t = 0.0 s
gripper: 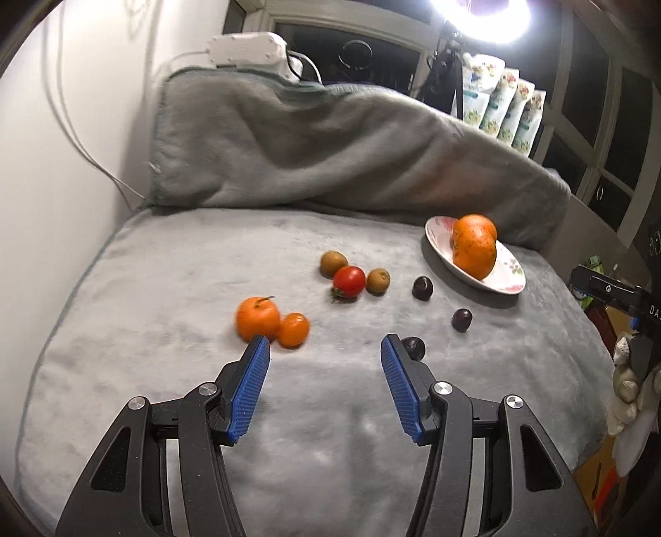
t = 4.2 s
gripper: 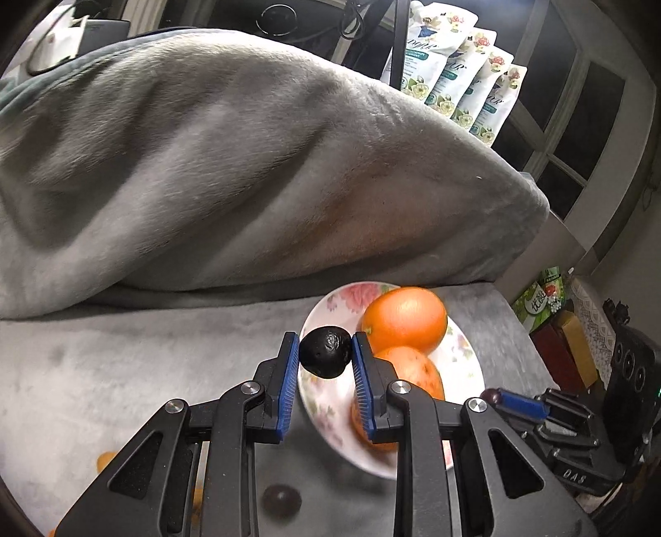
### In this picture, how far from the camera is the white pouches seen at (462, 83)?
27.6 centimetres.

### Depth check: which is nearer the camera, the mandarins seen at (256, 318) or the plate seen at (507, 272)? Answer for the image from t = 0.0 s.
The mandarins.

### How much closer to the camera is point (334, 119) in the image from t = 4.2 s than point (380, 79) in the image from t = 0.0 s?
80.5 centimetres.

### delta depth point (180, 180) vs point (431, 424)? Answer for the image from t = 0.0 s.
22.0 centimetres.

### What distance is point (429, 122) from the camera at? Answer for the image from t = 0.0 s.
29.8 centimetres.

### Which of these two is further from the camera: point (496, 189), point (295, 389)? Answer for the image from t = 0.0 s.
Point (496, 189).

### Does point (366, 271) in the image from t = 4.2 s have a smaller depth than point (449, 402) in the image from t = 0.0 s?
No.

